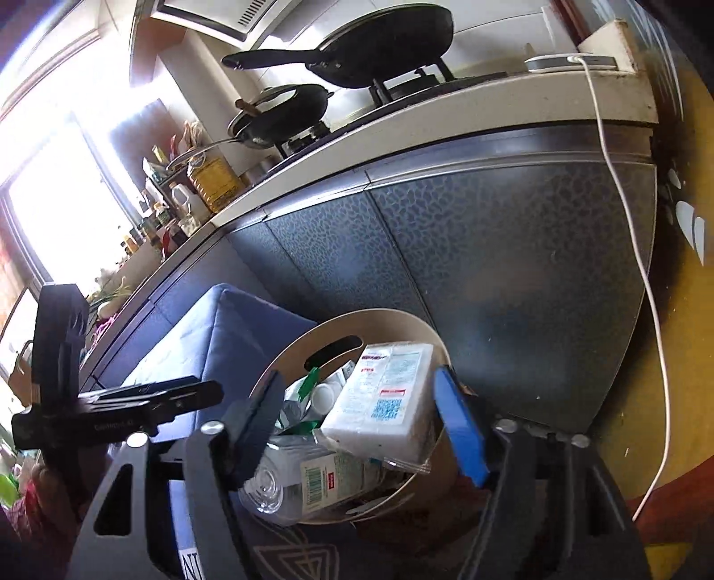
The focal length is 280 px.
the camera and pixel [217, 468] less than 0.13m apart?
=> Yes
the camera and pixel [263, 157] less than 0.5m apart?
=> No
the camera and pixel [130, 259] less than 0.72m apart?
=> No
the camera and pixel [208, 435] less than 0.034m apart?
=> No
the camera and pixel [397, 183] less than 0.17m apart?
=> No
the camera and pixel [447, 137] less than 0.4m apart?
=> Yes
